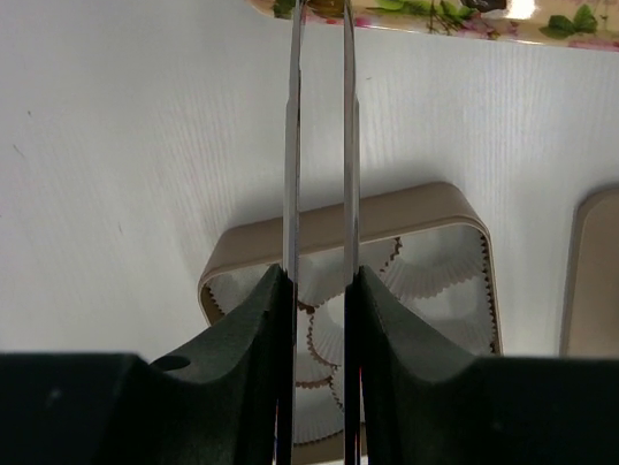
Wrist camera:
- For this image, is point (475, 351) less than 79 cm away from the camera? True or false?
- true
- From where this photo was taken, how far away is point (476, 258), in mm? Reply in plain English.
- Point (476, 258) has a depth from the camera of 293 mm.
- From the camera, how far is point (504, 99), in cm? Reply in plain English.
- The camera sees point (504, 99) at a depth of 27.8 cm.
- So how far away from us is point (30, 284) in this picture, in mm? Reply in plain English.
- Looking through the camera, point (30, 284) is about 354 mm away.
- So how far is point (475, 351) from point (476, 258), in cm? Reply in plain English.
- Point (476, 258) lies at a distance from point (475, 351) of about 7.8 cm.
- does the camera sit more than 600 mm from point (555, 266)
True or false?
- false
